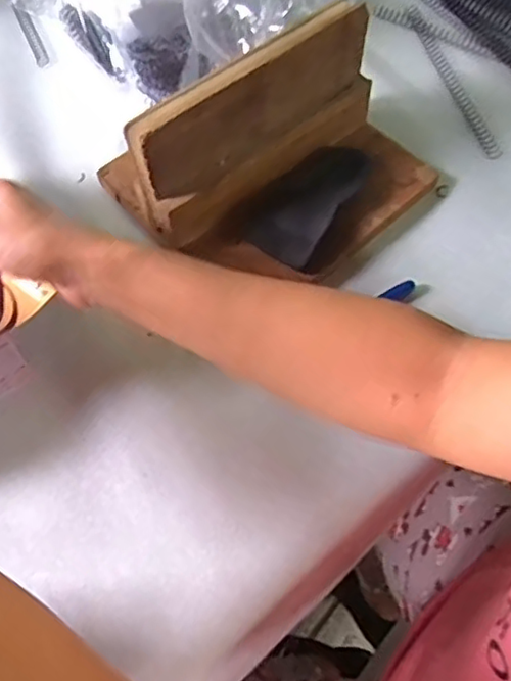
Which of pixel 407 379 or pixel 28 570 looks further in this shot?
pixel 28 570

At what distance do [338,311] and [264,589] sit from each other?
18.0cm

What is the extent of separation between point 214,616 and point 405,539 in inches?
9.87

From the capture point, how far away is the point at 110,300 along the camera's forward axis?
361 mm

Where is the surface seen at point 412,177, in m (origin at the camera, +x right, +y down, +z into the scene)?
(0.127, -0.133, 0.508)

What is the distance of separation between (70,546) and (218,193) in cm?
26.2

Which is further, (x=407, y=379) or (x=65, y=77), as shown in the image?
(x=65, y=77)

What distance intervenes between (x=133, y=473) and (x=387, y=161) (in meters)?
0.309

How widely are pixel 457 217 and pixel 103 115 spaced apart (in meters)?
0.322

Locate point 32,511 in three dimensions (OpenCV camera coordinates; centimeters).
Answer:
(-14.4, 10.8, 42.2)

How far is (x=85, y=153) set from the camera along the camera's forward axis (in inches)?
21.55

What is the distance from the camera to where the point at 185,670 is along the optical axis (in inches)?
15.07

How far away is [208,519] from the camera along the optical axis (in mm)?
421

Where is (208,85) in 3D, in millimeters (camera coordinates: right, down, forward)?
(-32, -174, 415)

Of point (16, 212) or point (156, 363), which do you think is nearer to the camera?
point (16, 212)

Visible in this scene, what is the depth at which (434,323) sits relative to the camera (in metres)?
0.347

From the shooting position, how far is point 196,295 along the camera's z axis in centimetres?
34.9

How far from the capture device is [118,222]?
0.519 metres

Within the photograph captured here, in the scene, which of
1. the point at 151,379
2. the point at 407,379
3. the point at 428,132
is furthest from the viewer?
the point at 428,132

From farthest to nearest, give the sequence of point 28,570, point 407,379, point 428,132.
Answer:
point 428,132 > point 28,570 > point 407,379

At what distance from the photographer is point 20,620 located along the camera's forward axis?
282mm

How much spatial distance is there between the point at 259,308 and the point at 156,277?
5.9 centimetres

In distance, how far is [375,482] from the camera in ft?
1.379
